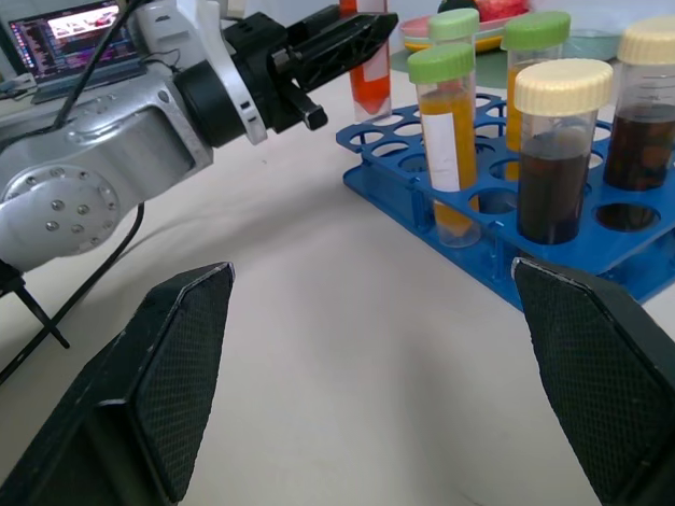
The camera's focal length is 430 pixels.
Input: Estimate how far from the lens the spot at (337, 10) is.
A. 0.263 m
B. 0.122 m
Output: A
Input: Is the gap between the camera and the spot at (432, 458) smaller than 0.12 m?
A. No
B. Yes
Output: A
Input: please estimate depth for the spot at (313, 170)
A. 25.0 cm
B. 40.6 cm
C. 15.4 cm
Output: B
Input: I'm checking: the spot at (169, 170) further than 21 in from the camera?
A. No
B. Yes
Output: A
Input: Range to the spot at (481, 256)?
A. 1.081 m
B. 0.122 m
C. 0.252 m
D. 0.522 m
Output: C
